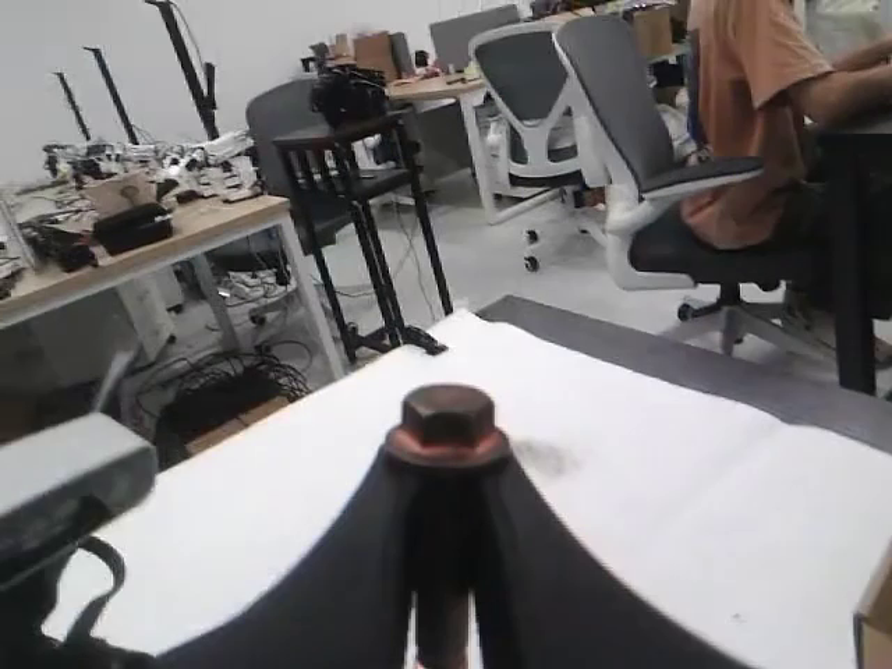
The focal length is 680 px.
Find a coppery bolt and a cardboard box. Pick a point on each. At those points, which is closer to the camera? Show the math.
Coppery bolt: pixel (441, 414), depth ≈ 10.4 cm
Cardboard box: pixel (874, 612), depth ≈ 33.2 cm
Depths: 10.4 < 33.2
Answer: coppery bolt
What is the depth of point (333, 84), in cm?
220.2
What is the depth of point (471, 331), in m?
0.83
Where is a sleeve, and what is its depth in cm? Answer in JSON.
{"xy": [778, 56], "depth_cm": 132.2}
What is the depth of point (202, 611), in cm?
49.4
